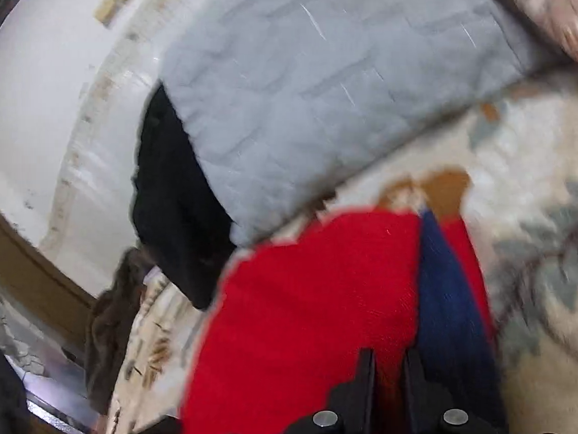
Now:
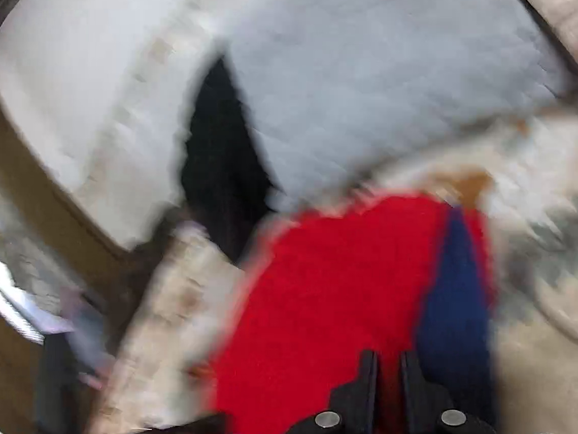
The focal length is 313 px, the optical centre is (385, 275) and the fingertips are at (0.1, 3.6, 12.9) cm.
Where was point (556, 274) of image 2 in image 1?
[565, 285]
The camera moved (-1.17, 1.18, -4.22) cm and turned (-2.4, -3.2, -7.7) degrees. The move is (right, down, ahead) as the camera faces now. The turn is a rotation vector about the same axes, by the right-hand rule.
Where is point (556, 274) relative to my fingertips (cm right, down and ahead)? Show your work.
Match in image 1: (565, 285)
Lens distortion: significant, but it mostly cancels in the depth
With the camera's turn undone = (565, 285) rotated by (2.4, 3.2, 7.7) degrees = (586, 298)
Parallax in x = 586 - 556 = 30 px
Pixels from centre = 586 - 385 = 201 px
Depth = (focal length * move right - pixels from centre * move ahead) / parallax = (313 * (-1.17) - 201 * (-4.22)) / 30 = (-366.21 - (-848.22)) / 30 = 482.01 / 30 = 16.1 cm
Right of the camera ~ 9.9 cm
Down from the camera ~ -0.1 cm
From the fingertips = (right, down, depth) - fingertips = (9.9, -0.1, 16.1) - (0.1, 3.6, 12.9) = (9.8, -3.7, 3.2) cm
Between the fingers? no
